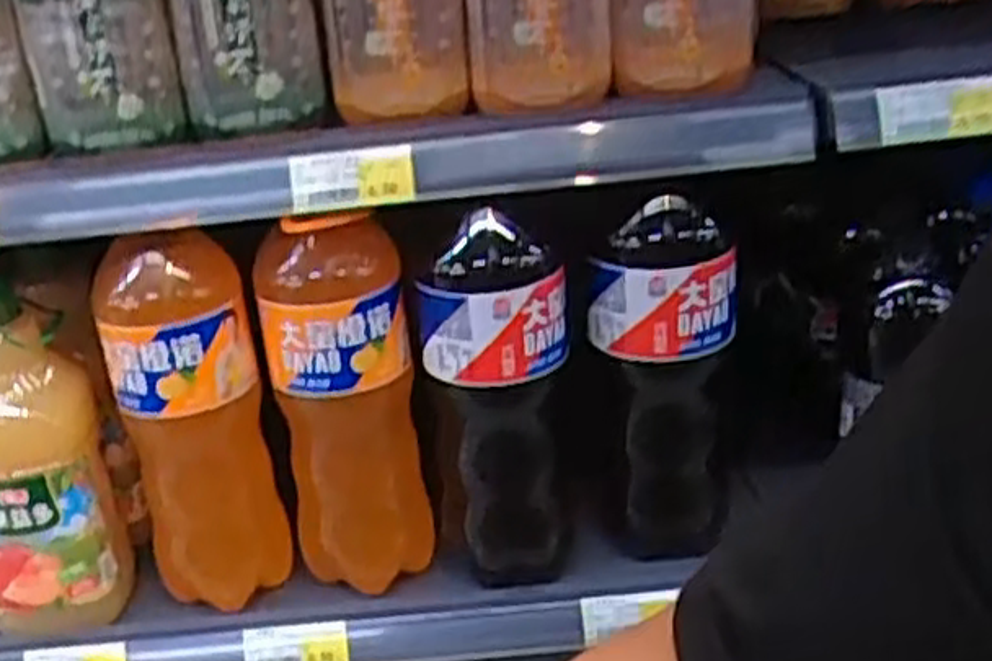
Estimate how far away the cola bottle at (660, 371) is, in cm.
87.3
